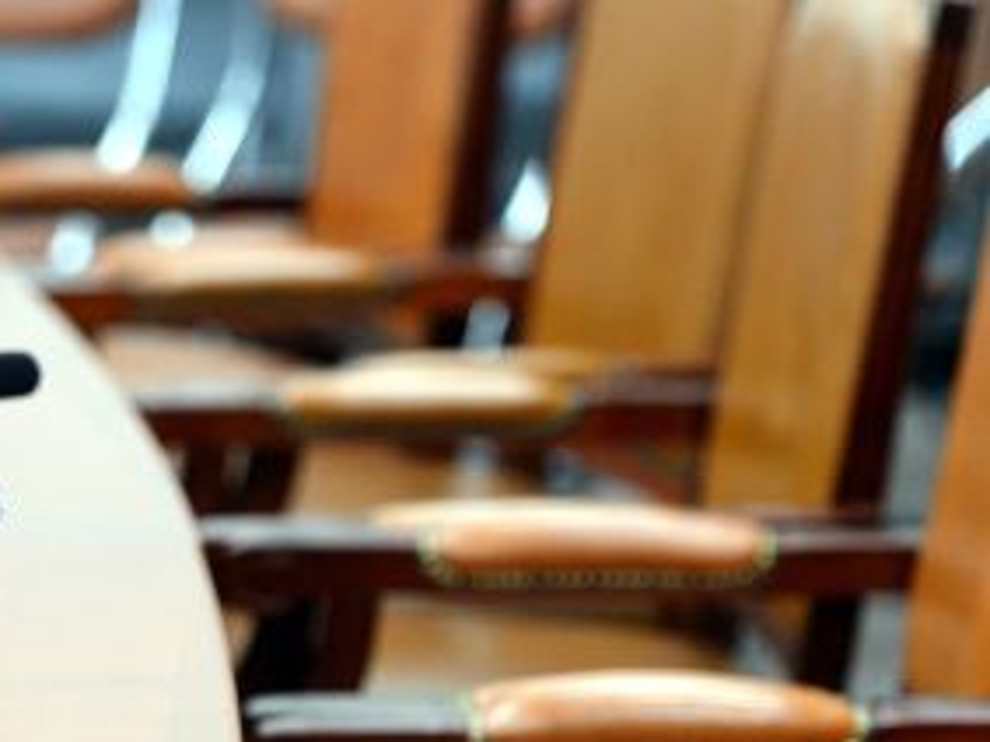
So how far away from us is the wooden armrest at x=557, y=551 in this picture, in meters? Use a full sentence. Measured from the camera, the wooden armrest at x=557, y=551 is 2.663 meters away.
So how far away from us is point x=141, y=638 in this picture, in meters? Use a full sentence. Measured from the camera, point x=141, y=638 is 2.292 meters away.
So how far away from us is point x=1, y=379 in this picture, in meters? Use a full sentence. Measured from the camera, point x=1, y=379 is 2.235 meters away.
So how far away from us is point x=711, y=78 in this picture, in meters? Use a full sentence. Measured from the camera, point x=711, y=78 is 3.227 meters away.
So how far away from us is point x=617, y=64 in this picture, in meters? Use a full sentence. Measured from the camera, point x=617, y=64 is 3.359 meters away.
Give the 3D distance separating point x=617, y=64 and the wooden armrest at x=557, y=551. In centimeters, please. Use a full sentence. The direct distance between point x=617, y=64 and the wooden armrest at x=557, y=551 works out to 80.2 centimeters.
